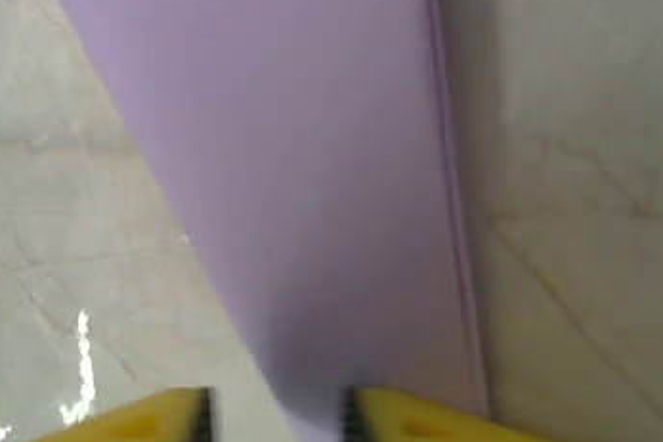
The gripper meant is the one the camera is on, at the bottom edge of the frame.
Prompt: How far to the side of the end effector does the plane located at (258, 64) lie (centimeters)? Return JSON. Count right as positive.
Response: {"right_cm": -0.3}

Prompt: Still short of the plane located at (258, 64) after the jaws advance 3 cm straight ahead? Return JSON.
Response: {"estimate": false}

Prompt: In the camera's picture, would you move the gripper up or down to point at the plane located at (258, 64)? Return JSON.
Response: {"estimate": "up"}

